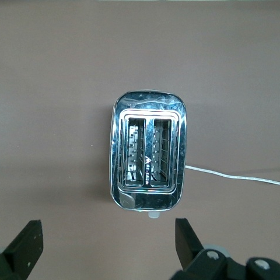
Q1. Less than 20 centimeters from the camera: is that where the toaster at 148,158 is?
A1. no

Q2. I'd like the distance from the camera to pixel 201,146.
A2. 65.4 centimeters

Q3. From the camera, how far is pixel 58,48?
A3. 61.1 centimeters

